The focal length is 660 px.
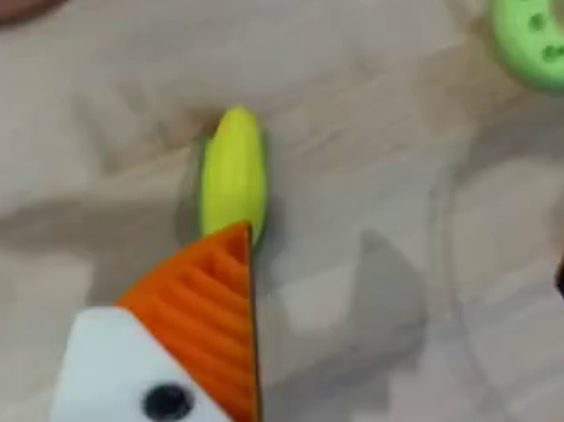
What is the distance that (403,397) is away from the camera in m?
0.37

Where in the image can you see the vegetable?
[234,174]

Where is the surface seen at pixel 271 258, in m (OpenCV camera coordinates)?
(-0.006, 0.026, 0.367)

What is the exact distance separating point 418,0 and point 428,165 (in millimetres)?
106

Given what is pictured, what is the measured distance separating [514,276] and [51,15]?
1.002ft

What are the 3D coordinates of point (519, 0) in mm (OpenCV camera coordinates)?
(142, -126, 416)

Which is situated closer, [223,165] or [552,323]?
[223,165]

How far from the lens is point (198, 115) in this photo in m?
0.38

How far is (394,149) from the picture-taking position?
399mm

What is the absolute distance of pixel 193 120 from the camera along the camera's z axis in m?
0.37

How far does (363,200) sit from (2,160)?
200 millimetres

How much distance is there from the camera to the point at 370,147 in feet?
1.30

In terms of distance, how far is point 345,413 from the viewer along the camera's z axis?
0.36m

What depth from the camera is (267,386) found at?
35.4 cm

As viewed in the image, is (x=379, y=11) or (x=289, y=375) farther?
(x=379, y=11)

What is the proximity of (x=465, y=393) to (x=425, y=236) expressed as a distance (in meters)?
0.09

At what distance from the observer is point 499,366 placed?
15.27 inches

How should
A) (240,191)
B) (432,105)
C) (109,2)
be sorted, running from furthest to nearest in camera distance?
(432,105), (109,2), (240,191)
